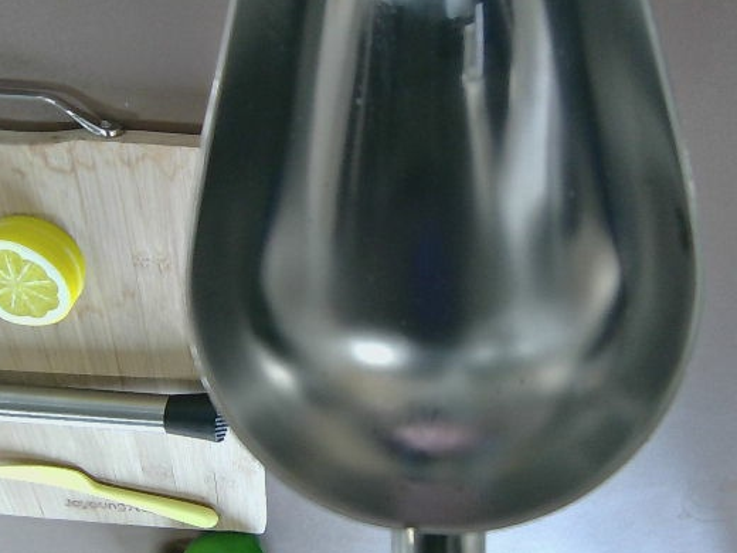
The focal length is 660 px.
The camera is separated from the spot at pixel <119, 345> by 16 inches.
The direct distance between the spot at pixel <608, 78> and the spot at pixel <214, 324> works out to 4 inches.
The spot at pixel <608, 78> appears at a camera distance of 6 inches.
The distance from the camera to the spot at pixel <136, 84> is 13 inches.
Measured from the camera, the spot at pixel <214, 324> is 6 inches away.
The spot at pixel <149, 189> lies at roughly 14 inches from the camera.
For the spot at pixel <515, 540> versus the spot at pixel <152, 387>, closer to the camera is the spot at pixel <152, 387>.
